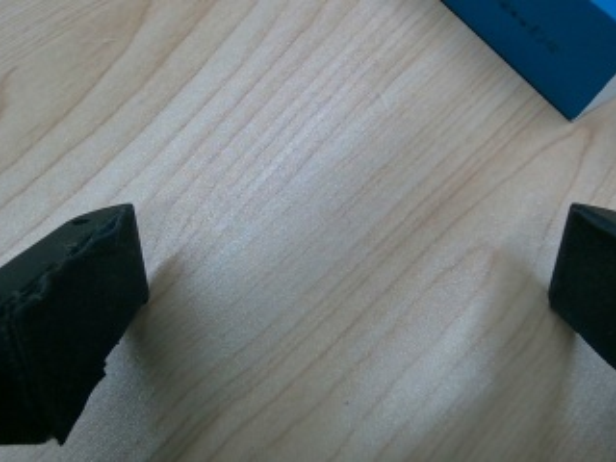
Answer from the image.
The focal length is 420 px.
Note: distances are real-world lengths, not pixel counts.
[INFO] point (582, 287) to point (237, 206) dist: 7.8cm
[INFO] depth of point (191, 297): 9.9cm
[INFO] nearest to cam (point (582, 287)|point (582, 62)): point (582, 287)
